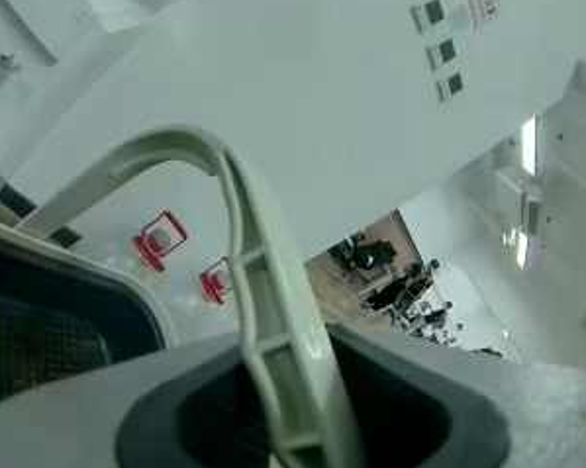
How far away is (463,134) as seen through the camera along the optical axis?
0.963m

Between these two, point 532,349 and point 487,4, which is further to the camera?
point 532,349

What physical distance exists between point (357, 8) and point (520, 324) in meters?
7.197

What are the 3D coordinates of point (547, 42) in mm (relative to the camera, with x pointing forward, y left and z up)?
(730, -955, 667)

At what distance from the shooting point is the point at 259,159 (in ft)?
2.851

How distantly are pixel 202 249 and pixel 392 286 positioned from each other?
458.6cm

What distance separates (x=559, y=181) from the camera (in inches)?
125.63

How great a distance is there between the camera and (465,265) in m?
5.602

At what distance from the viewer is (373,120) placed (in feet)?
2.787

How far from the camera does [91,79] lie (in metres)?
0.540

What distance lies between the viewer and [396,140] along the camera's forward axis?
92.2 centimetres

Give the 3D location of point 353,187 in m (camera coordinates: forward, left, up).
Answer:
(1.035, -0.219, 0.166)

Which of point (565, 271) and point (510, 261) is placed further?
point (510, 261)

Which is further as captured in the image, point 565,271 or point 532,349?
point 532,349

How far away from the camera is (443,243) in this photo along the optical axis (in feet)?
17.718

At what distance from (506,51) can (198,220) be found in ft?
3.996

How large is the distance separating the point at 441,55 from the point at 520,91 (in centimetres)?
44.7
